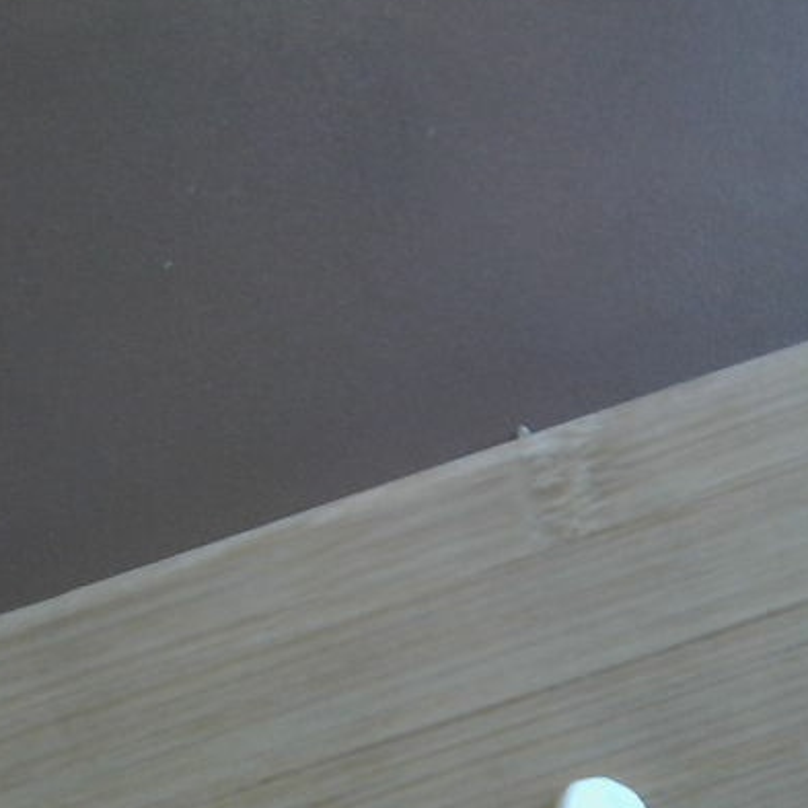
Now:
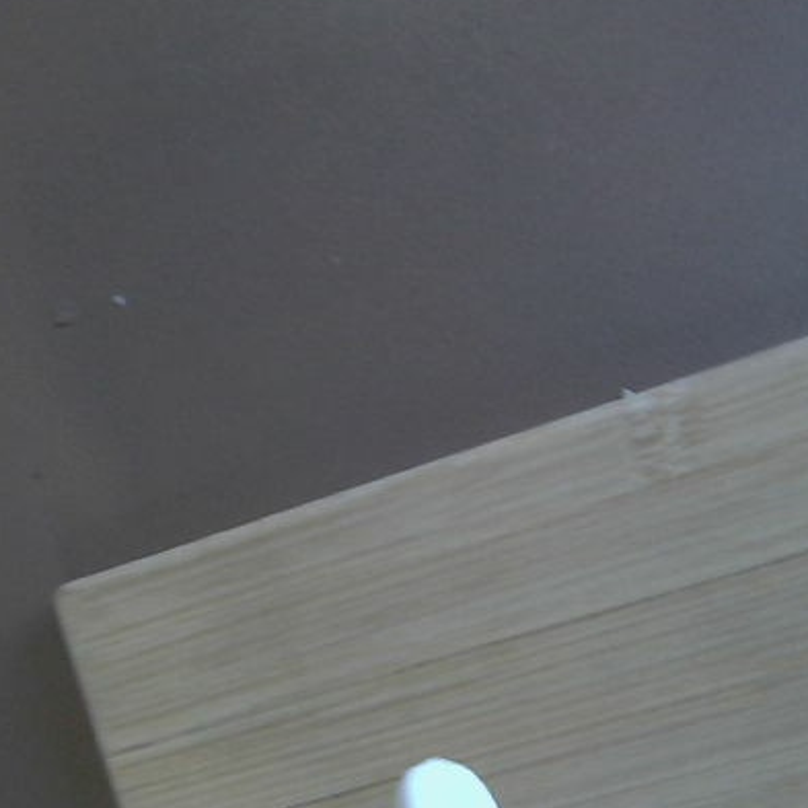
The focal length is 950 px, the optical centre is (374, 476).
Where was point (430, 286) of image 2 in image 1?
[282, 298]
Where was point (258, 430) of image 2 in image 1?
[62, 477]
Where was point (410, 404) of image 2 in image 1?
[257, 443]
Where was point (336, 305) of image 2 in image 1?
[163, 319]
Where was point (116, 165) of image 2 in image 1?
out of view
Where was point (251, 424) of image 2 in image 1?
[54, 469]
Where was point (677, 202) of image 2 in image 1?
[577, 203]
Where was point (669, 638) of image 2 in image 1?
[578, 736]
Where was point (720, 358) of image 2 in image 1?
[629, 390]
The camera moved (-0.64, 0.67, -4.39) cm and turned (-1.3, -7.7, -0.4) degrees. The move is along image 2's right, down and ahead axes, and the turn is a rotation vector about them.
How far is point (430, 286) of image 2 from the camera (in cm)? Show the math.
In image 1: (282, 298)
Lens distortion: small
Corrected for the turn = (282, 298) rotated by (1.3, 7.7, 0.4) degrees = (411, 276)
Shift in x = 411 − 430 = -19 px
Pixels from centre = 411 − 374 = 37 px
Depth = (focal length × move right − pixels from centre × move ahead) ÷ shift = (950 × (-0.64) − 37 × (-4.39)) ÷ (-19) = (-608 − (-162.43)) ÷ (-19) = -445.57 ÷ (-19) = 23.5 cm
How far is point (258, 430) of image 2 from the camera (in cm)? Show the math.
In image 1: (62, 477)
Lens distortion: small
Corrected for the turn = (62, 477) rotated by (1.3, 7.7, 0.4) degrees = (198, 454)
Shift in x = 198 − 258 = -60 px
Pixels from centre = 198 − 374 = -176 px
Depth = (focal length × move right − pixels from centre × move ahead) ÷ shift = (950 × (-0.64) − (-176) × (-4.39)) ÷ (-60) = (-608 − 772.64) ÷ (-60) = -1380.64 ÷ (-60) = 23.0 cm
